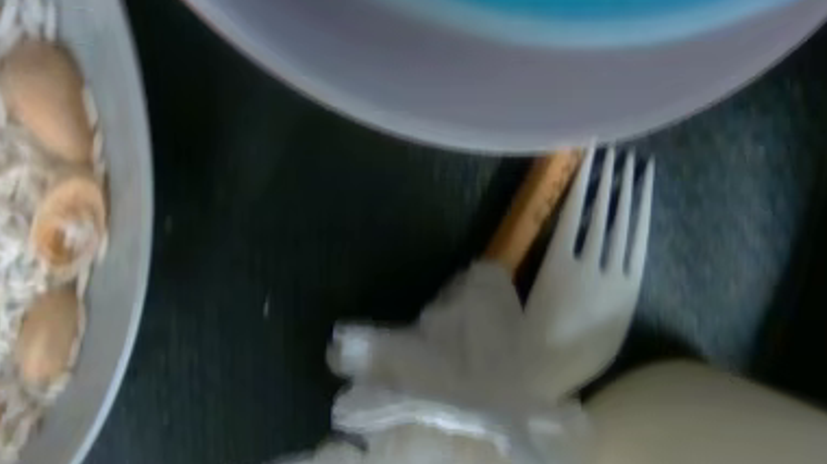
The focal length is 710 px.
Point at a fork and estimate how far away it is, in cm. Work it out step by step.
Location: (582, 299)
Edge pixels: (549, 398), (632, 150)
Size in the image = sqrt((632 - 549)^2 + (398 - 150)^2) = 262 px
Actual size ≈ 5.5 cm
Depth = focal length * actual size / size in the image = 710 * 5.5 / 262 = 14.9 cm
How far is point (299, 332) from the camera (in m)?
0.146
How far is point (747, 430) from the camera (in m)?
0.135
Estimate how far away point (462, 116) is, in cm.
9.2
